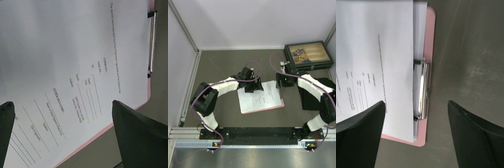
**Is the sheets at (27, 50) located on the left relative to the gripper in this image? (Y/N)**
Y

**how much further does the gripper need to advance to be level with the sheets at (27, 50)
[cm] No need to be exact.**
4cm

